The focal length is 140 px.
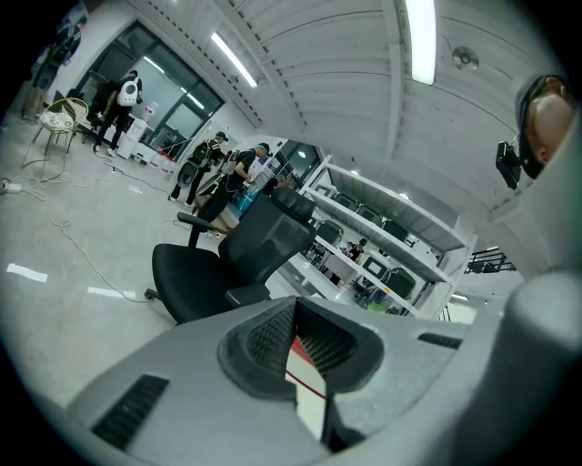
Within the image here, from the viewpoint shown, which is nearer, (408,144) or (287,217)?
(287,217)

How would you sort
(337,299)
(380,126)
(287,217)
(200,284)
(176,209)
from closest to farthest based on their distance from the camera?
1. (200,284)
2. (287,217)
3. (337,299)
4. (380,126)
5. (176,209)

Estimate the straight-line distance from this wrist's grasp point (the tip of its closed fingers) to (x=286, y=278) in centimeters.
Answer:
214.3

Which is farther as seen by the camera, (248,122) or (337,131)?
(248,122)

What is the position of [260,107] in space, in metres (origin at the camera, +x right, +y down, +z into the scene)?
(-0.841, -3.077, 2.720)

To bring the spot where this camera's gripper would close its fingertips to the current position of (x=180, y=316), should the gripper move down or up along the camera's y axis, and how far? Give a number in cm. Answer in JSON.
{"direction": "down", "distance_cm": 25.9}

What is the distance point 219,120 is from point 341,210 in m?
3.88

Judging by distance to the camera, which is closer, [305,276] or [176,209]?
[305,276]

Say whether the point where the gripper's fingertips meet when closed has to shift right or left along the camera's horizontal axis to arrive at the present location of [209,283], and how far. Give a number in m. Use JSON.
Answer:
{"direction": "left", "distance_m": 0.430}

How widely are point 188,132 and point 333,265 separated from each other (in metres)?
4.87

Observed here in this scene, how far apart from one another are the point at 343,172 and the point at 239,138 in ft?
11.54

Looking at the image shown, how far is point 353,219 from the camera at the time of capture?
151.5cm

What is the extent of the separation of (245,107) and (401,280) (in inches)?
192.97

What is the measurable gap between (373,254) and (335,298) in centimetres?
60.5

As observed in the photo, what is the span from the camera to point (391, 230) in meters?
1.25

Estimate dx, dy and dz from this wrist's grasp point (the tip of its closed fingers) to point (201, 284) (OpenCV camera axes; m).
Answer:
(-0.446, 0.204, 0.443)

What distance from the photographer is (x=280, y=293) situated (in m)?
1.70

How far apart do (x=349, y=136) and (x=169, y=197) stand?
3.57 m

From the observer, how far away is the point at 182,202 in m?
2.35

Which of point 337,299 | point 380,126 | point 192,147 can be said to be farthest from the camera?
point 192,147

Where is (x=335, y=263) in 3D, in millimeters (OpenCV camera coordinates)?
(916, 745, 2939)

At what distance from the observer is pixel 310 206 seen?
84.1 centimetres

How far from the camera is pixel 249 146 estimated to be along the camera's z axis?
3792mm

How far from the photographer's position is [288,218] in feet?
2.85

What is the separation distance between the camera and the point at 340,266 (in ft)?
9.46

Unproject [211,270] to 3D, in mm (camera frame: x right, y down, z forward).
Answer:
(-467, 231, 692)

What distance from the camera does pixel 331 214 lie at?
2.03 meters
